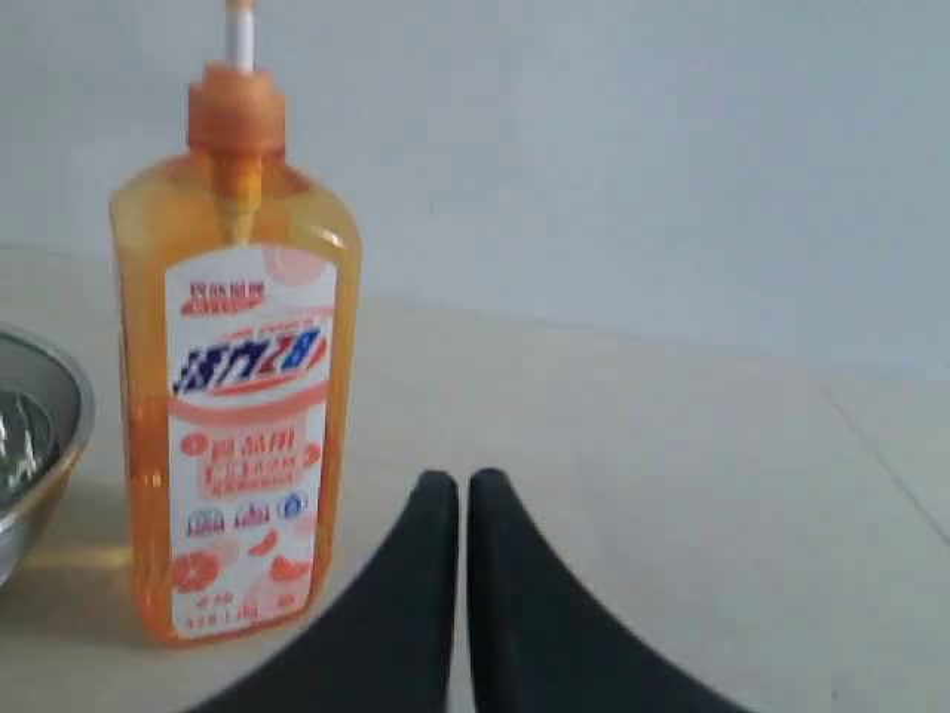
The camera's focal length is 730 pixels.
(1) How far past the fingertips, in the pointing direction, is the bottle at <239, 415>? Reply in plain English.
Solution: Looking down the gripper's axis, the fingertips are behind the bottle at <239, 415> by 0.164 m.
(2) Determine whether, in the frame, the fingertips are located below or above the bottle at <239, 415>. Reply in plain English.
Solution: The fingertips appear below the bottle at <239, 415> in the frame.
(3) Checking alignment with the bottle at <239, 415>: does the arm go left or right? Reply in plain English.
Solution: With respect to the fingers, the bottle at <239, 415> is located on the left.
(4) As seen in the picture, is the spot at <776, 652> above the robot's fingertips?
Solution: No.
